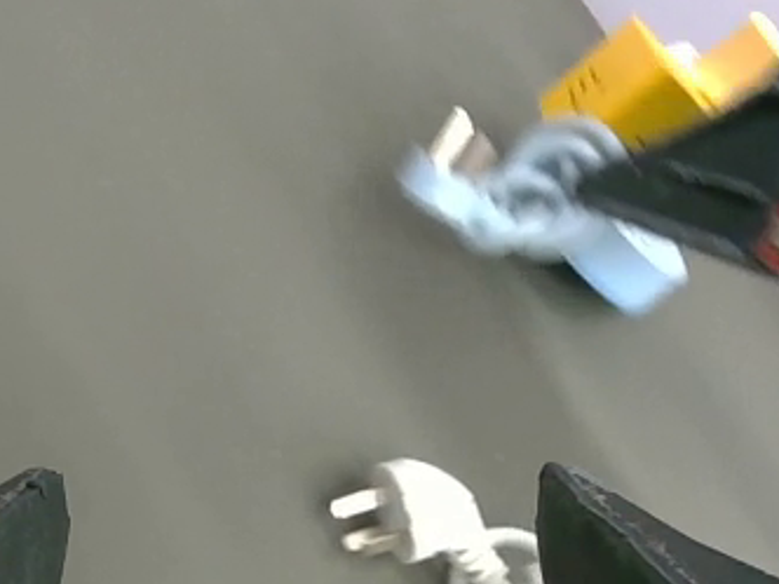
Q: lateral delta fingertips to the yellow plug at <637, 85>
Measure in centimeters. Reply in plain English.
A: 14.6 centimeters right to line up with the yellow plug at <637, 85>.
Q: Work out how far the yellow plug at <637, 85> is from the camera's viewpoint. Measure in centimeters. Answer in a sentence.
A: The camera is 39.4 centimeters from the yellow plug at <637, 85>.
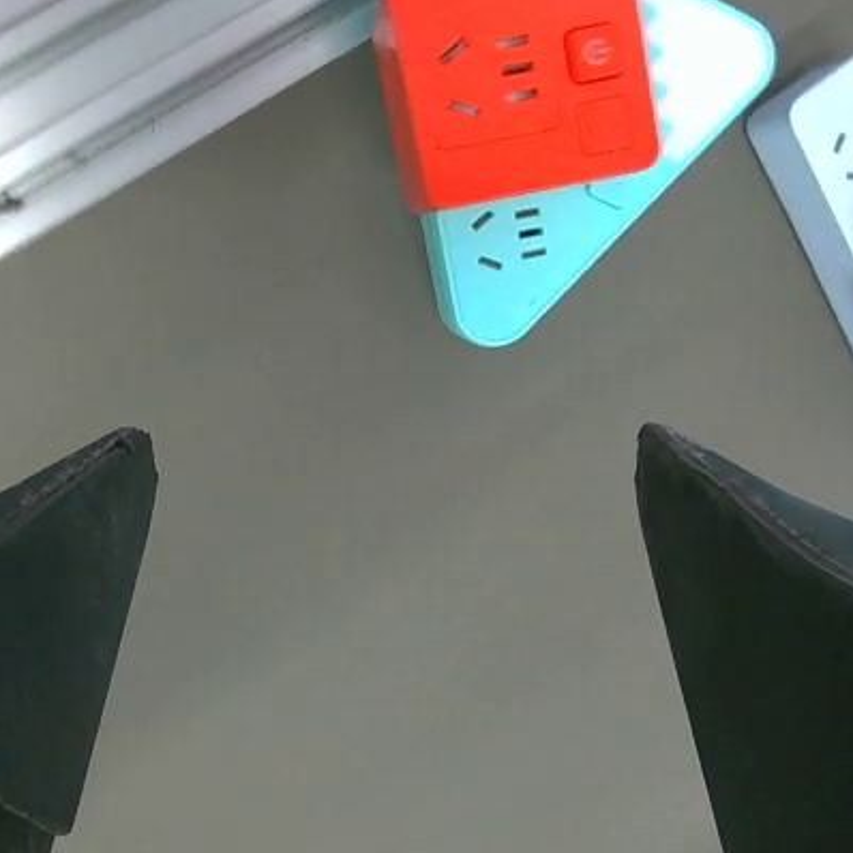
Q: lateral delta fingertips to the teal power strip at <710, 54>
Measure in centimeters. Reply in plain English.
A: 9.7 centimeters right to line up with the teal power strip at <710, 54>.
Q: Work out how far the teal power strip at <710, 54> is from the camera's viewpoint. Measure in centimeters. Answer in a sentence.
A: The camera is 25.5 centimeters from the teal power strip at <710, 54>.
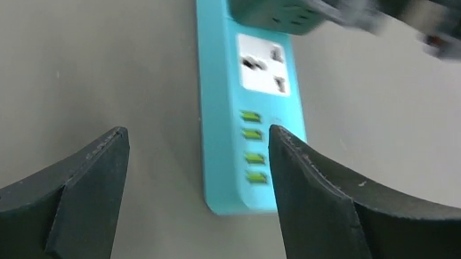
Q: lateral delta fingertips to the teal power strip at <248, 93>
Measure in centimeters. Reply in plain English.
A: 2.8 centimeters right to line up with the teal power strip at <248, 93>.
Q: Work out how far the teal power strip at <248, 93> is from the camera's viewpoint. Measure in centimeters. Answer in a sentence.
A: The camera is 18.8 centimeters from the teal power strip at <248, 93>.
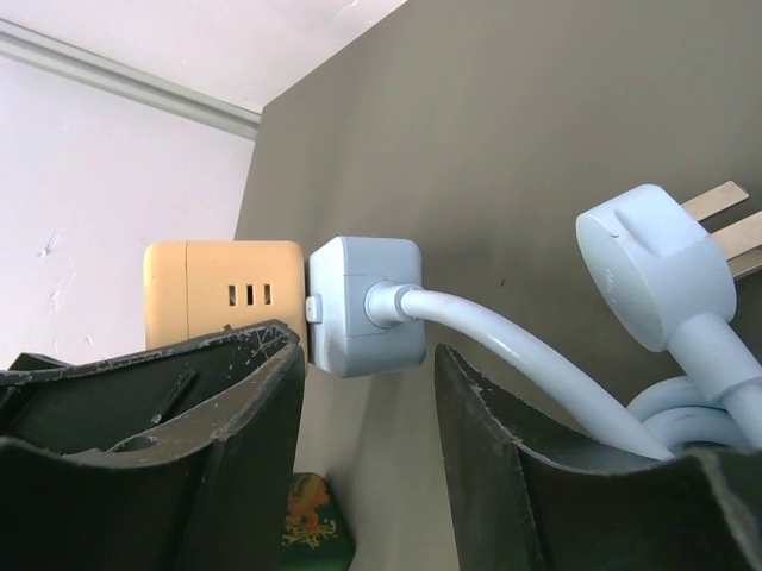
Q: lateral delta fingertips to the plug at <205, 288>
Measure in centimeters. Tell me briefly.
A: 5.8 centimeters left to line up with the plug at <205, 288>.
Q: Work out how far the plug at <205, 288> is from the camera's viewpoint. Measure in centimeters. Answer in a sentence.
A: The camera is 16.4 centimeters from the plug at <205, 288>.
